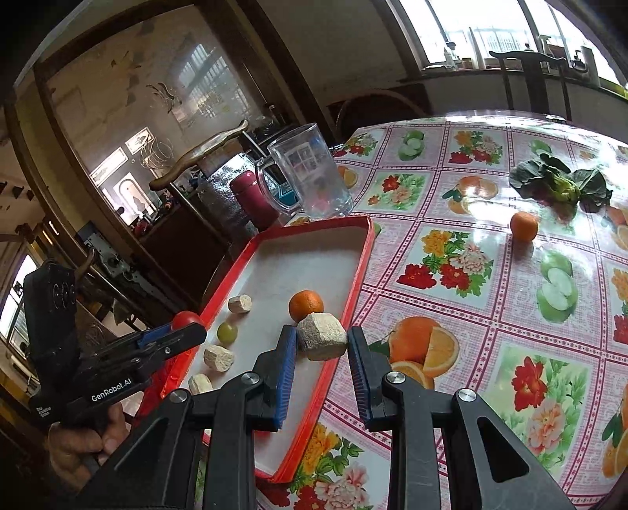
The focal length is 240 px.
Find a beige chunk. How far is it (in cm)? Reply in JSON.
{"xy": [321, 335], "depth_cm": 11.3}
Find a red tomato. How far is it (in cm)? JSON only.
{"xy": [184, 317], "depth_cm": 18.2}
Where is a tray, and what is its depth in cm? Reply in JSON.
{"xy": [324, 257], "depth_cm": 32.1}
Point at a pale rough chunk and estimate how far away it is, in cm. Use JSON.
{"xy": [240, 303], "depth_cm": 29.9}
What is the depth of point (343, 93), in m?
1.424
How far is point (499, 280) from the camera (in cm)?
18.6
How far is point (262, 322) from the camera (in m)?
0.287
